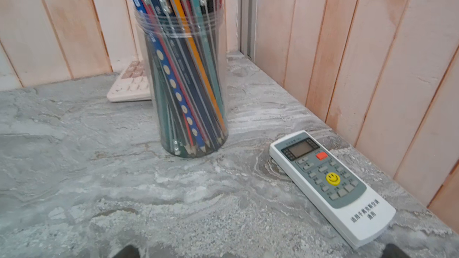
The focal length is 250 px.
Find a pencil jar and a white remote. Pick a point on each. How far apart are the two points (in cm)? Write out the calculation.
Pencil jar: at (185, 50), depth ≈ 22.5 cm
White remote: at (360, 214), depth ≈ 22.2 cm
Difference across the image ≈ 21.0 cm
Depth difference = 22.5 − 22.2 = 0.3 cm
Straight-line distance = √(difference across the image² + depth difference²) = √(21.0² + 0.3²) = 21.0 cm
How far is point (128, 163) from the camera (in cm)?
27.7
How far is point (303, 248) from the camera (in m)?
0.213
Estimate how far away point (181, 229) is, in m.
0.221
